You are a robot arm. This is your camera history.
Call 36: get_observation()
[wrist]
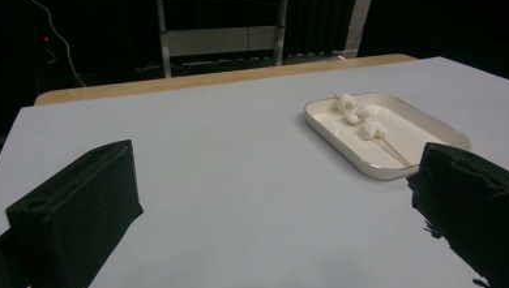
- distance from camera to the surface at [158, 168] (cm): 27.3
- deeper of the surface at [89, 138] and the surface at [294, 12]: surface at [294, 12]
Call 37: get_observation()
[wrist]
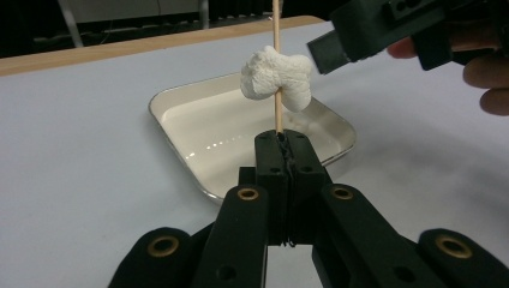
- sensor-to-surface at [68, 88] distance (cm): 27.1
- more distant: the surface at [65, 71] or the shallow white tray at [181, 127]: surface at [65, 71]
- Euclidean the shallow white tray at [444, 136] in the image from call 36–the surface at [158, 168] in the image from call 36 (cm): 32.9
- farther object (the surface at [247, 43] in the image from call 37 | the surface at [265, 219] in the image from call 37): surface at [247, 43] in the image from call 37
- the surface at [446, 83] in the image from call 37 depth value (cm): 37.0
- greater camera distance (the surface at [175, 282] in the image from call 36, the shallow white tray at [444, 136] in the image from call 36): shallow white tray at [444, 136] in the image from call 36
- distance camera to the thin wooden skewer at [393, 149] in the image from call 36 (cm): 32.1
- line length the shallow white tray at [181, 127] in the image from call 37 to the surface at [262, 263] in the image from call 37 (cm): 20.5
